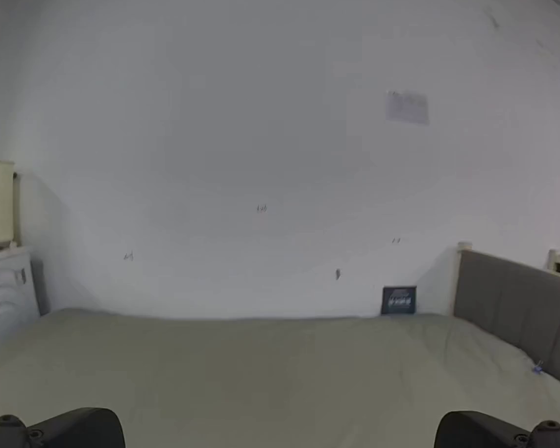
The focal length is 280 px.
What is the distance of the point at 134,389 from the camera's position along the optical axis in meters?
0.55

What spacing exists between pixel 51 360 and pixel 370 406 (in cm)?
95.6

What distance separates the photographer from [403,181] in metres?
1.16

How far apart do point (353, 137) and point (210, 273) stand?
864mm

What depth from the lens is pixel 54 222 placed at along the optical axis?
120.5 centimetres

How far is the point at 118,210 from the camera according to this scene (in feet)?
3.91

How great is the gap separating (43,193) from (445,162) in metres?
2.08

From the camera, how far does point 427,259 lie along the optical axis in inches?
46.01

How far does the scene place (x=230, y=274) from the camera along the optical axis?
1.19 metres

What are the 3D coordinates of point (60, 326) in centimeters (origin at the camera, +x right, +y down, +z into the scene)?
(-92.9, 37.8, 87.1)

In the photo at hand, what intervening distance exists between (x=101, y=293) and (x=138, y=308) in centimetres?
23.4

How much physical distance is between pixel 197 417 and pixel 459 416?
58.0cm

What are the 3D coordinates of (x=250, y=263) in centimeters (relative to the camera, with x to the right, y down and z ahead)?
(-12.7, 16.8, 118.5)

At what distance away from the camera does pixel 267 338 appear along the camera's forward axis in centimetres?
85.9

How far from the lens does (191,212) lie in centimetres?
118.5

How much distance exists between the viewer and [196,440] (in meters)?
0.40

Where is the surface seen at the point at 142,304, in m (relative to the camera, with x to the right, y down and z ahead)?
(-0.669, 0.366, 1.201)

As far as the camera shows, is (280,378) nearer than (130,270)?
Yes

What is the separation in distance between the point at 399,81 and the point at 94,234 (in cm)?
163.0

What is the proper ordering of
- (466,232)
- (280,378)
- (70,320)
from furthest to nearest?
(466,232) > (70,320) > (280,378)

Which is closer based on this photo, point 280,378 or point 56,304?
point 280,378

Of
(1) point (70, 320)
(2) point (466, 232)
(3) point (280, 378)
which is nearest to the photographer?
(3) point (280, 378)

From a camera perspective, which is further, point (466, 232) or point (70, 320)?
point (466, 232)
